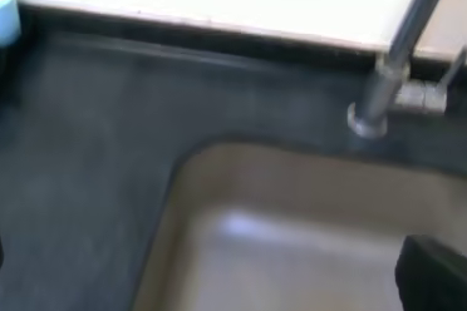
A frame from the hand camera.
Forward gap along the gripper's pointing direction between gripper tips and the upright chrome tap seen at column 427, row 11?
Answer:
Approximately 336mm.
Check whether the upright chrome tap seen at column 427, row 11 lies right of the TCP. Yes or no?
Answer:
yes
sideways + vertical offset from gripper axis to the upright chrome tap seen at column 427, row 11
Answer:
Right by 221mm / down by 37mm.
